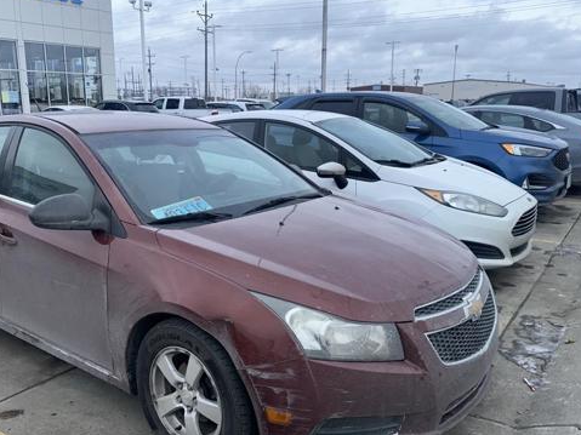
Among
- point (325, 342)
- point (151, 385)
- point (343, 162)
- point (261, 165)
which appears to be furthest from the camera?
point (343, 162)

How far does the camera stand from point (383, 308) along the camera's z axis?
96.3 inches

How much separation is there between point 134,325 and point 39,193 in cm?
115

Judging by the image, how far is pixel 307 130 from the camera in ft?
18.9

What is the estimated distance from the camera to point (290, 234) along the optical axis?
2.93 m

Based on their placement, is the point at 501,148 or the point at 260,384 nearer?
the point at 260,384

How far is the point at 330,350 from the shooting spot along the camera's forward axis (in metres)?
2.36

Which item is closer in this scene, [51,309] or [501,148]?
[51,309]

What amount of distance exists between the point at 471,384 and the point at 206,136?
2288 mm

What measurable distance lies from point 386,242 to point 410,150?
129 inches

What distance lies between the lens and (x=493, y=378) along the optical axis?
3.69 m

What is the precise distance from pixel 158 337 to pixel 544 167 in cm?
625

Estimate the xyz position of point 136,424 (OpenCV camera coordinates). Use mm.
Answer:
(-821, 1105, 3153)

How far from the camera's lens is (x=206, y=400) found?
8.58ft

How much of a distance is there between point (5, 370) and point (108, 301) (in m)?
1.35

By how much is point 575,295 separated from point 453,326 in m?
3.31

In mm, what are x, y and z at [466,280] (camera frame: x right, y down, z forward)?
(843, 303, 2884)

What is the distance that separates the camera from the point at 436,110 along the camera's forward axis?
25.3 feet

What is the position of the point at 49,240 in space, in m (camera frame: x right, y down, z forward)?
(-1.30, 0.12, 3.22)

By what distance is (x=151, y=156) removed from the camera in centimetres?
345

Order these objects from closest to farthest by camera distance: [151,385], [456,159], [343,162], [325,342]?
[325,342]
[151,385]
[343,162]
[456,159]

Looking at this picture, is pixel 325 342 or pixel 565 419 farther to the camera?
pixel 565 419

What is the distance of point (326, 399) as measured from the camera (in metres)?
2.34
